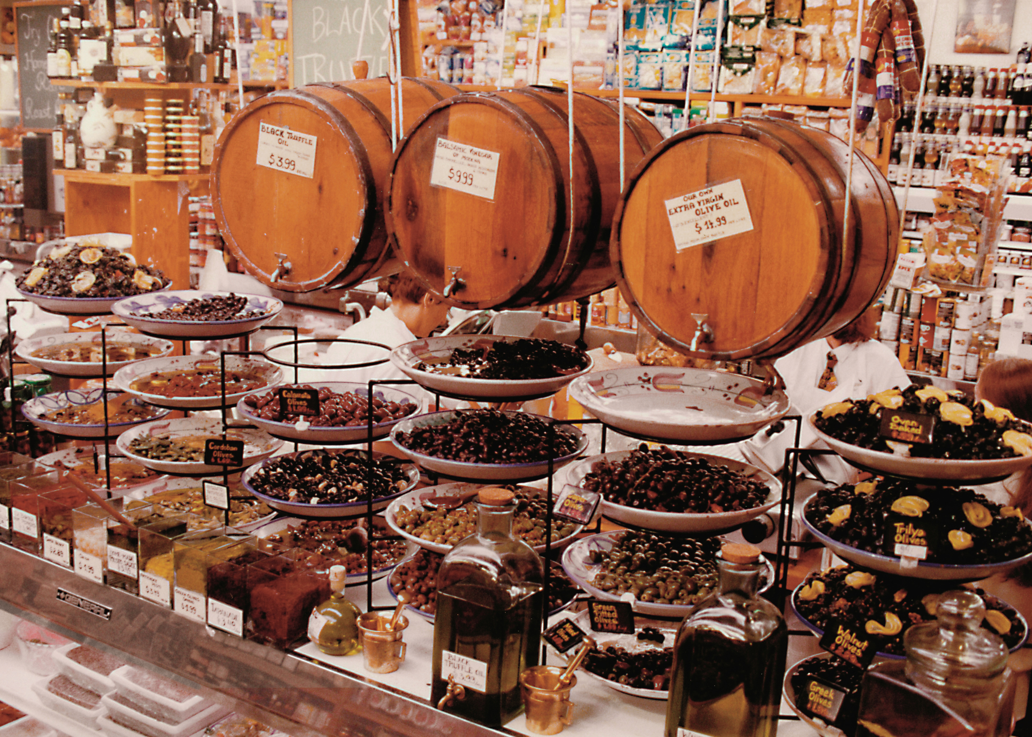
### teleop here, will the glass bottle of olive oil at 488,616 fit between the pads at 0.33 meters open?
yes

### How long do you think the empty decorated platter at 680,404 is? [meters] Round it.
about 0.3 meters

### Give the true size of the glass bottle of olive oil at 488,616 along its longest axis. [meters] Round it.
about 0.3 meters

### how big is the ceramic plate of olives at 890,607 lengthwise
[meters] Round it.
about 0.3 meters

